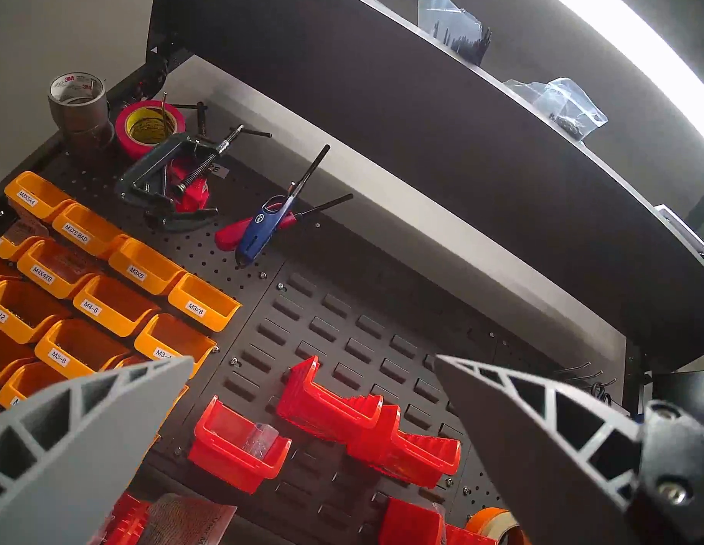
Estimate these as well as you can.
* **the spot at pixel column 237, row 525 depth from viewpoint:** 0.489 meters
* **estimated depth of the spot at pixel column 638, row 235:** 0.691 meters
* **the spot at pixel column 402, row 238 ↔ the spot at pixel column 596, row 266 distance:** 0.435 meters
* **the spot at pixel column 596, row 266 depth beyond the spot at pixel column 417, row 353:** 0.105 meters
